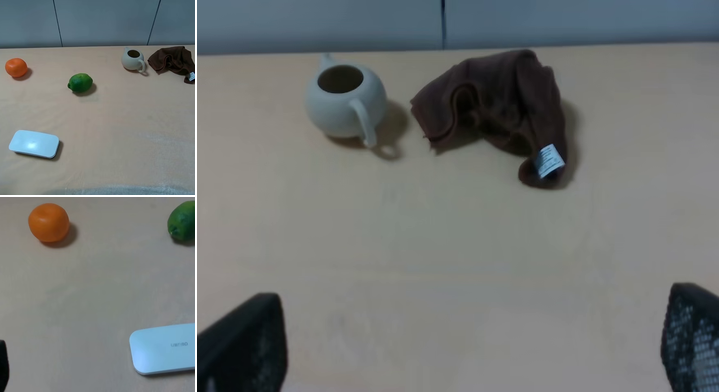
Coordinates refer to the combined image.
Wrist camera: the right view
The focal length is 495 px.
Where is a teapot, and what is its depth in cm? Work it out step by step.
Pixel: (344, 102)
Opposite edges: (308, 88), (385, 112)
Size in the image = sqrt((385 - 308)^2 + (112 - 88)^2) = 81 px
Physical size: about 8.2 cm
Distance from the camera = focal length * physical size / size in the image = 495 * 8.2 / 81 = 50.1 cm
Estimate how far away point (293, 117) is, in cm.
58.2
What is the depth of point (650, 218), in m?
0.479
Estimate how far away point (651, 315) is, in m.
0.114
